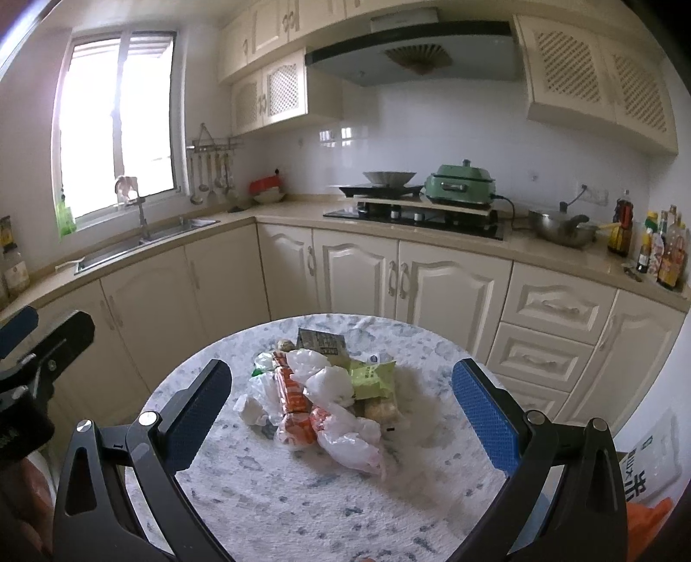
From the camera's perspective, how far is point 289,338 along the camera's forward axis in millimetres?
481

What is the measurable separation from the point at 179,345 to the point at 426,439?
1.155 metres

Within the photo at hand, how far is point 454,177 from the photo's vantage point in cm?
79.5

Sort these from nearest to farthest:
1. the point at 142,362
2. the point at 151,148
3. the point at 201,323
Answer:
the point at 142,362, the point at 201,323, the point at 151,148

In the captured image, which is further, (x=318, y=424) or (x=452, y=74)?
(x=452, y=74)

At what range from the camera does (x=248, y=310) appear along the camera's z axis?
4.446 ft

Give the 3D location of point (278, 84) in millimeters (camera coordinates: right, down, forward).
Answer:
(-359, -1182, 1236)

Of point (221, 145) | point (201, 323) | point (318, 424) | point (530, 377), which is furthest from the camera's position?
point (221, 145)

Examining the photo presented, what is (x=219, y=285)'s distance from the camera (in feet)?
3.888

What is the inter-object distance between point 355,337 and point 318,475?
26.9 cm

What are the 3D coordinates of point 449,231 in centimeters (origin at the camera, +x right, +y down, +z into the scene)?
(37.1, -17.2, 83.4)

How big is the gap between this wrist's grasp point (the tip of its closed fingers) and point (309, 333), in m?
0.228

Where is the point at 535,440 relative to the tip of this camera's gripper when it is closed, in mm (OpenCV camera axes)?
(55, 8, -79)

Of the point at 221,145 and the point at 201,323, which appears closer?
the point at 201,323

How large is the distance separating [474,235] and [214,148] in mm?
1656

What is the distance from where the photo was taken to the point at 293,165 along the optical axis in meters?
1.722

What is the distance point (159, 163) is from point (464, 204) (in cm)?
177.9

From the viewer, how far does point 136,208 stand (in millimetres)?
1176

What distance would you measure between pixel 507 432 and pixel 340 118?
1.657 meters

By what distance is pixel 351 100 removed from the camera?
1.298 m

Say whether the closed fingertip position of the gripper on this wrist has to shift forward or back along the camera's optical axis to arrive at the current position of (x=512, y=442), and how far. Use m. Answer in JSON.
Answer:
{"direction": "back", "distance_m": 0.074}

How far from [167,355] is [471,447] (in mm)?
1219

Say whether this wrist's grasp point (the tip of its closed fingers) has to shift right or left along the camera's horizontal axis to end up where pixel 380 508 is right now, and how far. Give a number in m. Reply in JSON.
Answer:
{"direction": "right", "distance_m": 0.041}

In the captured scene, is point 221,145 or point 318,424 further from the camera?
point 221,145

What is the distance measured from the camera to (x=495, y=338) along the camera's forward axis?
0.797 m

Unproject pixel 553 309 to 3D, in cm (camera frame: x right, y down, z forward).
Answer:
(67.5, 8.4, 63.6)

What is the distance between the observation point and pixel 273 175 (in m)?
1.837
